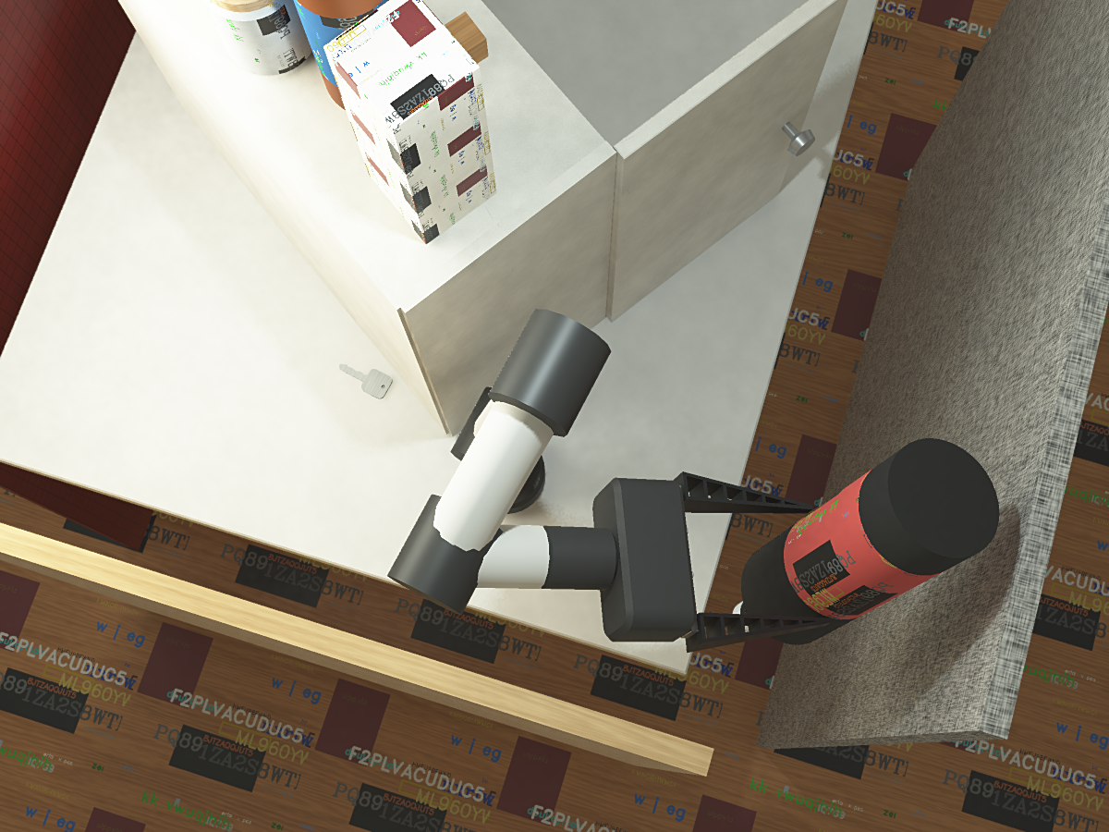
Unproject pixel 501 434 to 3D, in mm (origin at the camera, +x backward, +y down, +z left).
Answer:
(-954, 13, 36)

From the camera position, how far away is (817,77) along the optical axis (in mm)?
1254

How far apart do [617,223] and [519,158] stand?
159mm

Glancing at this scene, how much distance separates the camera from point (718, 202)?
4.536ft

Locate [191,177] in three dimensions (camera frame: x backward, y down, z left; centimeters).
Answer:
(-153.8, -25.9, 39.5)

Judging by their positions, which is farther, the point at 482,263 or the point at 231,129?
the point at 231,129

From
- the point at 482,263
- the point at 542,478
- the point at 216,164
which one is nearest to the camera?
the point at 482,263

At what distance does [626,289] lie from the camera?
4.657 ft

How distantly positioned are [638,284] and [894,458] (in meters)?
0.510

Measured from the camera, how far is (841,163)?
94.26 inches

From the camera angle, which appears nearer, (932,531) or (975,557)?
(932,531)

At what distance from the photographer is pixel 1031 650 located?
2199 mm

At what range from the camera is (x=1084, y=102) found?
1.227m

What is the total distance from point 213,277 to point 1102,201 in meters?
0.897

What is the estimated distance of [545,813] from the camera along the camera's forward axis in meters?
2.152

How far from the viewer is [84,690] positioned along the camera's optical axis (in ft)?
7.236

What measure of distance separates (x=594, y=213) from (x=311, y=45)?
0.907ft
